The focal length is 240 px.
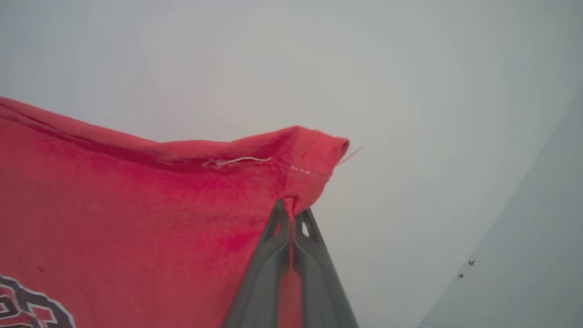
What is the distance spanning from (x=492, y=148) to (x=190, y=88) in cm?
47.9

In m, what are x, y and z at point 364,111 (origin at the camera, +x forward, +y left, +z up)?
(0.366, -0.111, 0.080)

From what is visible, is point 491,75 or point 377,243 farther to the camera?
point 377,243

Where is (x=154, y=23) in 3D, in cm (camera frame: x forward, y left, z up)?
(34.5, 20.4, 20.9)

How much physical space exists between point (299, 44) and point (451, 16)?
0.203 meters

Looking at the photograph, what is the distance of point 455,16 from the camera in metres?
0.307

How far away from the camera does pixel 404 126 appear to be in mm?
368

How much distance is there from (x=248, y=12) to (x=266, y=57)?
66 mm

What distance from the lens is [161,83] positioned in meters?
0.372

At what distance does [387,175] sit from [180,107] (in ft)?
1.174

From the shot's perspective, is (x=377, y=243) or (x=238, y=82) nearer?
(x=238, y=82)

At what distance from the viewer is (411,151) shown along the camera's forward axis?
0.383 m

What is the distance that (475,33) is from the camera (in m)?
0.309

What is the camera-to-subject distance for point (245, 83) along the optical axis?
1.198 feet

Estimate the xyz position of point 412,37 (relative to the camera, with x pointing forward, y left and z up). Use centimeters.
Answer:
(32.1, -16.4, 17.2)

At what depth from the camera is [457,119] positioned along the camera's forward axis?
35.4 centimetres

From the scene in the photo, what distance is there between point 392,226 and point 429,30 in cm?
31.5

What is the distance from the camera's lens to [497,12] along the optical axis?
300mm

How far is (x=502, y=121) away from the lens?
347 millimetres

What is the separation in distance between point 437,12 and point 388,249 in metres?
0.386
